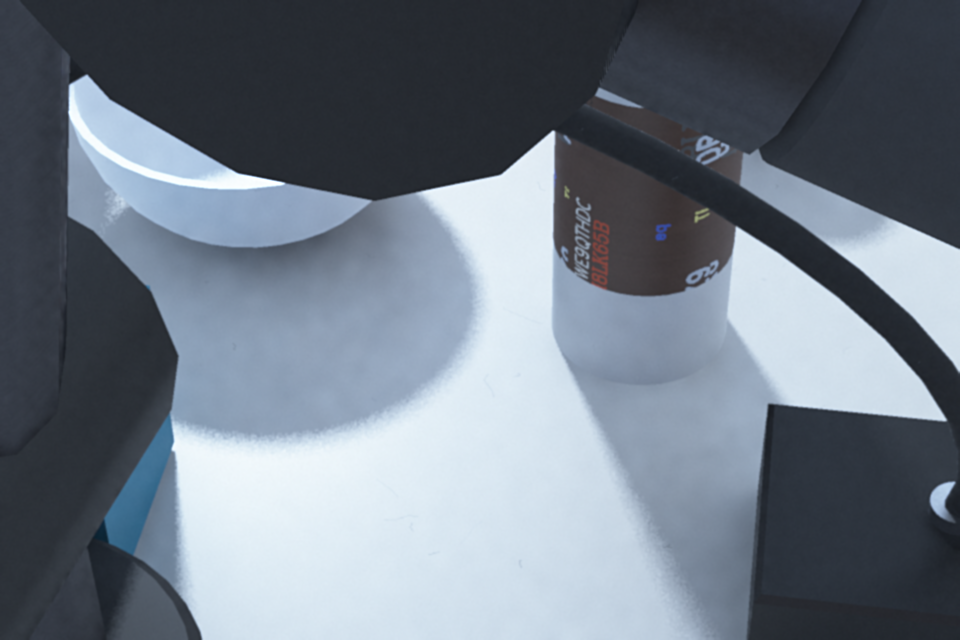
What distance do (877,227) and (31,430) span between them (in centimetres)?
38.0

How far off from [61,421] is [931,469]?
26.4 centimetres

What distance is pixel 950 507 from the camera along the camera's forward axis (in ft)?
1.913

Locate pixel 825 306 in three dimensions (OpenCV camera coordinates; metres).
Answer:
(0.120, -0.005, 0.717)

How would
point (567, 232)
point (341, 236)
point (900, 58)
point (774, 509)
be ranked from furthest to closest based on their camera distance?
point (341, 236), point (567, 232), point (774, 509), point (900, 58)

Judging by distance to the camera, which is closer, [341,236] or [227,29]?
[227,29]

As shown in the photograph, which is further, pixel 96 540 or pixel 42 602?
pixel 96 540

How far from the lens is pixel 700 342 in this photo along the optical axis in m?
0.685

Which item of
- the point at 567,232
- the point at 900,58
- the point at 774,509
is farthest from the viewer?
the point at 567,232

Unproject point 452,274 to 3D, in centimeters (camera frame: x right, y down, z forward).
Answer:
(-1.0, -1.6, 73.1)

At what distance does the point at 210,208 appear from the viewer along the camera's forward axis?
2.265ft

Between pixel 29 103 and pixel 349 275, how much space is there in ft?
1.118

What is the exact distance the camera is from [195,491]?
25.85 inches

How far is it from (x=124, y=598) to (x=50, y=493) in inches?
4.62

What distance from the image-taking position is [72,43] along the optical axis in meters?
0.289

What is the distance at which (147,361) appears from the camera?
505 mm

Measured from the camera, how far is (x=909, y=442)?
2.008ft

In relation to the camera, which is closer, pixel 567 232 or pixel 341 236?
pixel 567 232

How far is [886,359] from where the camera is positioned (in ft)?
2.288

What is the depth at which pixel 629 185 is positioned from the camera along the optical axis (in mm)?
632

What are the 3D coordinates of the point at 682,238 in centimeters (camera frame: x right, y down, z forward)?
(6.3, -2.6, 64.8)

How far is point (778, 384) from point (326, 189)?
0.417 m

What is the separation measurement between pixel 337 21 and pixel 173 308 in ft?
1.505
